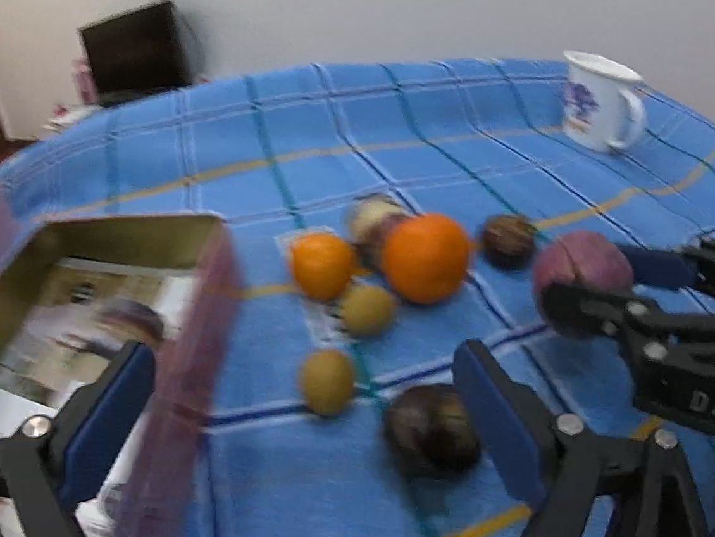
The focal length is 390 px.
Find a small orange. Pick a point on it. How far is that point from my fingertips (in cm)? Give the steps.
Where the fingertips would meet: at (302, 338), depth ≈ 13.1 cm
Small orange: at (428, 251), depth ≈ 17.9 cm
Forward = object depth - fingertip depth = 17.9 - 13.1 = 4.8 cm
Right of the fingertips ≈ 6.0 cm
Down from the fingertips ≈ -2.8 cm
Straight-line distance = sqrt(forward^2 + right^2 + down^2) = sqrt(4.8^2 + 6.0^2 + (-2.8)^2) = 8.2 cm
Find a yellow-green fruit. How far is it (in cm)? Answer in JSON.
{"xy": [329, 374], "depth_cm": 15.0}
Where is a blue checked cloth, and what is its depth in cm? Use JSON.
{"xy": [305, 529], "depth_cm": 11.4}
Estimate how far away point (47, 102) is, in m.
2.517
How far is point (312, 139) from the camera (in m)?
0.370
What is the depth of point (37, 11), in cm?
197.7
